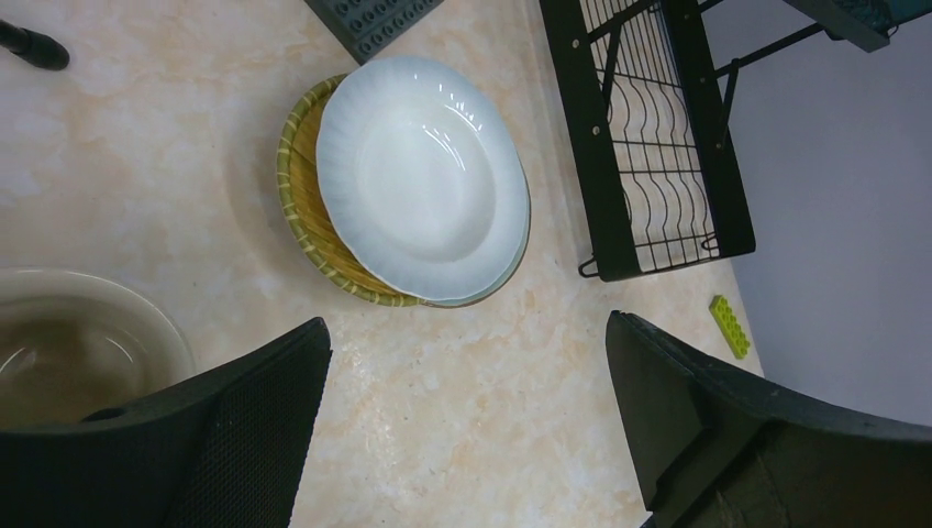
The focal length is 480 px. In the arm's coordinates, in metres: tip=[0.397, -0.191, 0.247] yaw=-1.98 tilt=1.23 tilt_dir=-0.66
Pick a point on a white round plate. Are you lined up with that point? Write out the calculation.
White round plate: at (422, 182)
Spot straight below the gripper: (285, 365)
Gap right in the picture ≈ 0.081 m
Gap up in the picture ≈ 0.145 m
Picture right, in the arm's axes = (cos(yaw), sin(yaw)) = (cos(-1.98), sin(-1.98)) = (-0.398, -0.917)
Picture up, in the arm's axes = (-sin(yaw), cos(yaw)) = (0.917, -0.398)
Move = gap right · picture right + gap up · picture up = 0.081 · (-0.398, -0.917) + 0.145 · (0.917, -0.398) = (0.101, -0.132) m
New position = tip + move = (0.397, -0.191) + (0.101, -0.132) = (0.498, -0.323) m
Length of the move = √(0.101² + (-0.132)²) = 0.166 m
Lined up (within 0.02 m)? 0.166 ≥ 0.02, so no
